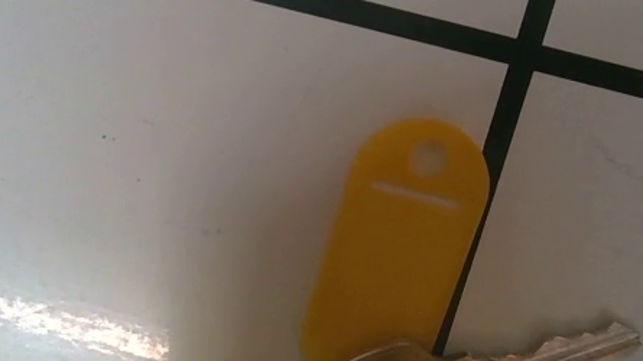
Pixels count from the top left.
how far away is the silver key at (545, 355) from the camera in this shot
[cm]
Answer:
About 9.5 centimeters.
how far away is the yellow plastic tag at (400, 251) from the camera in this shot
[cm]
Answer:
About 9.3 centimeters.
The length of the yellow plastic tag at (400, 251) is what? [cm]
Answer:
Somewhere around 4.0 centimeters.
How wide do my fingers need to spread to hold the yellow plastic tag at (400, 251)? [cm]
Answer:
I'd estimate 2.2 centimeters.
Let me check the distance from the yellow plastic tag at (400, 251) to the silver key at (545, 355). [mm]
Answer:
Close to 30 millimeters.
